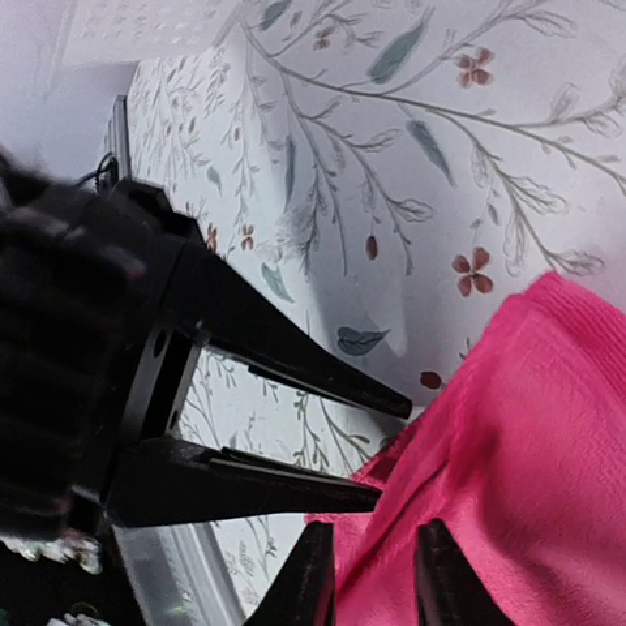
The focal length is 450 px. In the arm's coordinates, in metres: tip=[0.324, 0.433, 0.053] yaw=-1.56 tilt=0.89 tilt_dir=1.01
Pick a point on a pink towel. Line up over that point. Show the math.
Pink towel: at (584, 483)
Going straight down, the gripper lands at: (445, 501)
Offset right in the picture: about 0.040 m
Offset up in the picture: about 0.016 m
Picture right, in the arm's axes = (cos(yaw), sin(yaw)) = (cos(-1.56), sin(-1.56)) = (0.011, -1.000)
Picture up, in the arm's axes = (-sin(yaw), cos(yaw)) = (1.000, 0.011)
Move = offset right * picture right + offset up * picture up = 0.040 * (0.011, -1.000) + 0.016 * (1.000, 0.011) = (0.016, -0.040) m
New position = tip + move = (0.324, 0.433) + (0.016, -0.040) = (0.340, 0.393) m
Length of the move = sqrt(0.016^2 + (-0.040)^2) = 0.043 m
Already lined up (within 0.02 m)? 0.043 >= 0.02, so no
